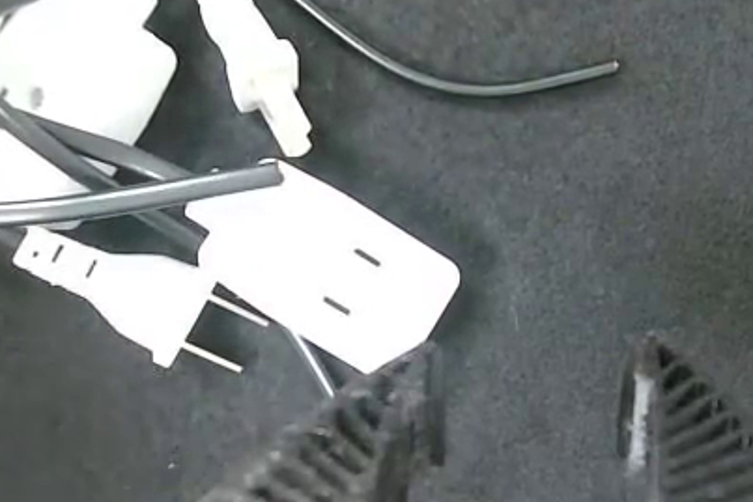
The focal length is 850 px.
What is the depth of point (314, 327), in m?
0.176
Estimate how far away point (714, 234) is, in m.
0.197
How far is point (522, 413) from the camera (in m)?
0.198
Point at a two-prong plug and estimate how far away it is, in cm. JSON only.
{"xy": [122, 292], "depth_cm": 18.0}
